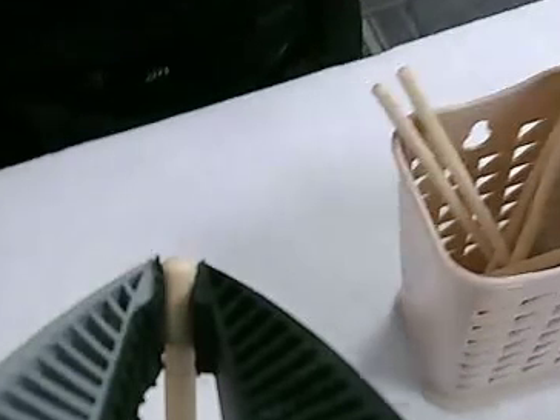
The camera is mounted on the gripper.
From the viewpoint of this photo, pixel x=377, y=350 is 38.0 centimeters away.
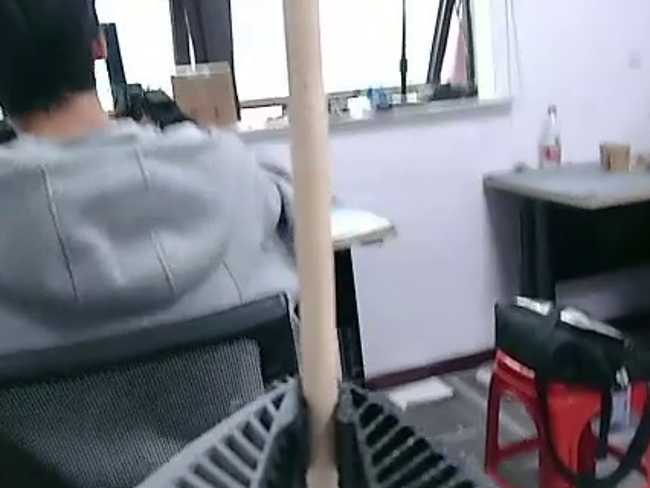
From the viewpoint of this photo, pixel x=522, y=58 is 244.6 centimeters away.
